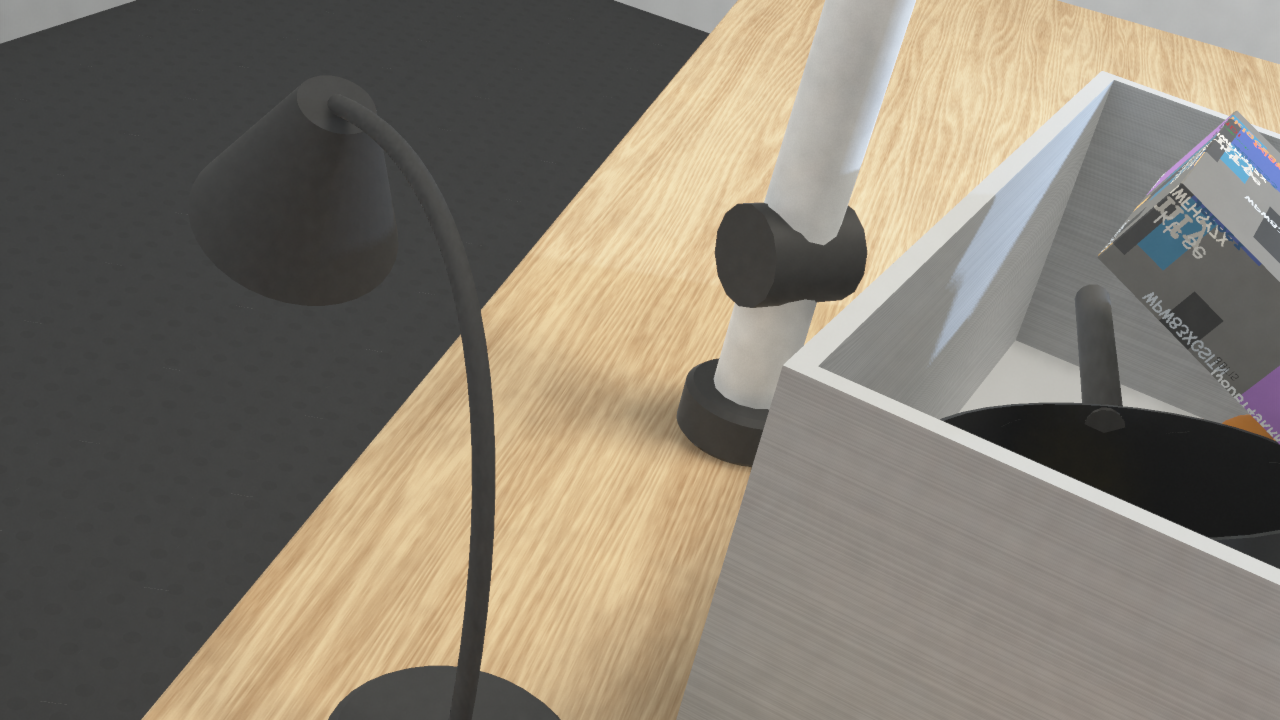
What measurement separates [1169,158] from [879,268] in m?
0.26

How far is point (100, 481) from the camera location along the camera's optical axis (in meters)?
2.22

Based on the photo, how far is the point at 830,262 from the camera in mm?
997

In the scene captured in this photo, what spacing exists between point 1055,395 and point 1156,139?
0.647 ft

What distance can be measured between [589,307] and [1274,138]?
1.607 ft

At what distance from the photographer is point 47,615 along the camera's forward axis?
1979 mm

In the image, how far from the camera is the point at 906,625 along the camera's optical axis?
0.72m

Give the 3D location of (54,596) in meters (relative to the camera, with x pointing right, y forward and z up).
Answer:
(-0.707, 2.010, -0.286)

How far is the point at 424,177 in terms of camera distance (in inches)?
28.96

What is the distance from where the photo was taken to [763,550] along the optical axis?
0.74 meters

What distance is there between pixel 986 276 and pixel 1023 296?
208mm

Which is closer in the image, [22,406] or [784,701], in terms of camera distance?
[784,701]

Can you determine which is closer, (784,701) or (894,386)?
(784,701)

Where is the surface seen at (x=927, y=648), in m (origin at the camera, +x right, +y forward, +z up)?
(0.125, 0.724, -0.126)

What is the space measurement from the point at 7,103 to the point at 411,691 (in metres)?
2.69

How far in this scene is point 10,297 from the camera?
2567 mm

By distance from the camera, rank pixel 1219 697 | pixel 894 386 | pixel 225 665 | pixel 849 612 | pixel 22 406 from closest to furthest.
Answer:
1. pixel 1219 697
2. pixel 849 612
3. pixel 225 665
4. pixel 894 386
5. pixel 22 406

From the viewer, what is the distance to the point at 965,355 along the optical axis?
1.09 m

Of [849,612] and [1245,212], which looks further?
[1245,212]

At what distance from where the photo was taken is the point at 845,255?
3.285 ft

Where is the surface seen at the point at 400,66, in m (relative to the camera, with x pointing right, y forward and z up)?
(-0.540, 3.755, 0.662)

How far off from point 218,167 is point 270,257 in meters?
0.06

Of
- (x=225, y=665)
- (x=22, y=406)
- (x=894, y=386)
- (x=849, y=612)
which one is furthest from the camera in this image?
(x=22, y=406)
